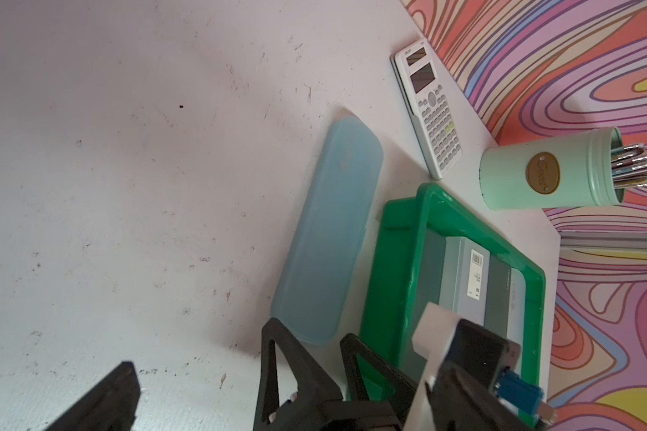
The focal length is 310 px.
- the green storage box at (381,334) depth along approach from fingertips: 0.163 m
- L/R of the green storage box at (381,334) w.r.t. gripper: right
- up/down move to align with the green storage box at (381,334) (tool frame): down by 0.163 m
